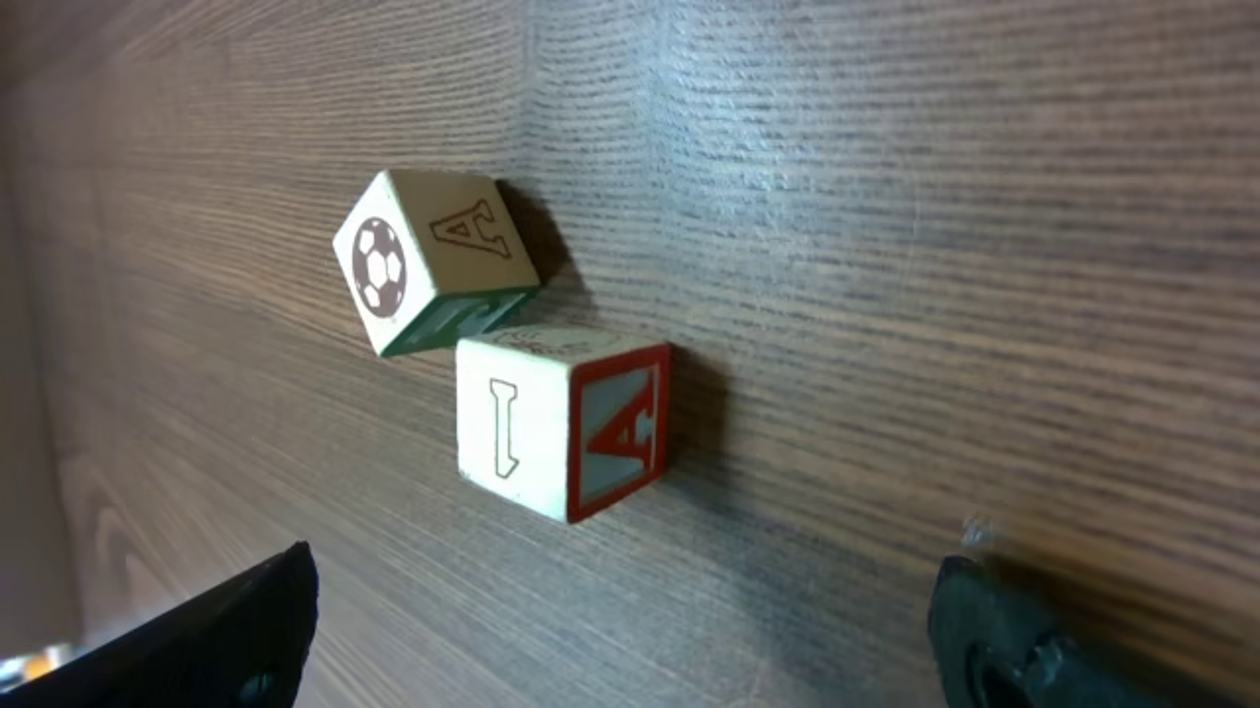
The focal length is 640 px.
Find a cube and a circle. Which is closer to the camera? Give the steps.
Cube: at (562, 386), depth ≈ 10.6 cm
Circle: at (378, 264), depth ≈ 13.6 cm
Depths: 10.6 < 13.6
Closer: cube
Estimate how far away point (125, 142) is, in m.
0.32
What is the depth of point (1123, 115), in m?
0.08
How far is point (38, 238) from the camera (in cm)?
48.1
